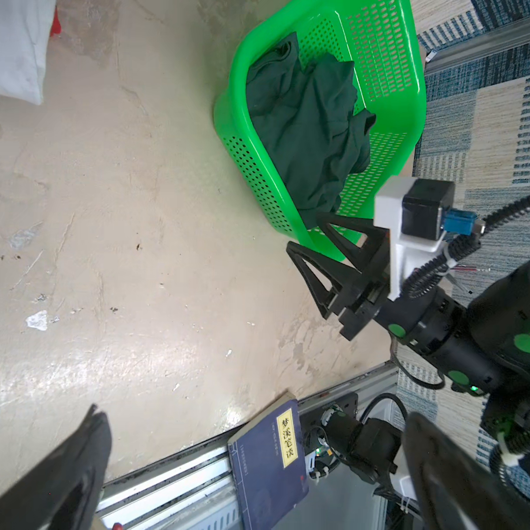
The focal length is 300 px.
how far till the fingertips are even with the green cloth located at (x=313, y=135)
Tell me briefly.
Around 0.386 meters to go.
What side-to-side motion aligns the claw with the green cloth located at (x=313, y=135)? Tell me briefly.
0.084 meters to the right.
